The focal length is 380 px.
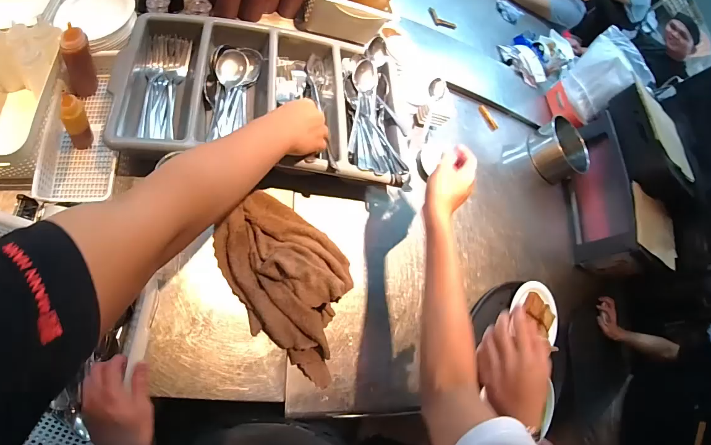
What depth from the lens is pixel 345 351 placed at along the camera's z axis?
24.34 inches

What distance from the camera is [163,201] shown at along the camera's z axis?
0.871 feet

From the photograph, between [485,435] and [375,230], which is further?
[375,230]

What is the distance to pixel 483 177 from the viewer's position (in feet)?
2.923

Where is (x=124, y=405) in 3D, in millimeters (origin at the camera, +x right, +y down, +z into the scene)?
(-240, 191, 313)

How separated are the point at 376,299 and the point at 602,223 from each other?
2.443 feet

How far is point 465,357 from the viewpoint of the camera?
447 mm

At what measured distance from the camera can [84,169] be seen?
498mm

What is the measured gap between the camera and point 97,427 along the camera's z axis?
0.959 ft

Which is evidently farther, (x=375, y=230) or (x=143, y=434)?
(x=375, y=230)

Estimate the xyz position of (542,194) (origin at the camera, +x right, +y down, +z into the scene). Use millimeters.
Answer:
(546, -97, 1004)

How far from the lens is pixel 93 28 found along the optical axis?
48.9 cm

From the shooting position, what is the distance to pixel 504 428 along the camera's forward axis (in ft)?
0.981

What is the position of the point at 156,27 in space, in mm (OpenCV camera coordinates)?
(-333, -372, 556)

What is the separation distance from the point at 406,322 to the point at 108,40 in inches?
29.93

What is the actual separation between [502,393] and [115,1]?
33.50 inches

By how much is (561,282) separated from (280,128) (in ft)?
2.832

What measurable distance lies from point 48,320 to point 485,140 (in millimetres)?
1023

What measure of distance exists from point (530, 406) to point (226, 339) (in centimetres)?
44.9

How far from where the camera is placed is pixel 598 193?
0.954 m
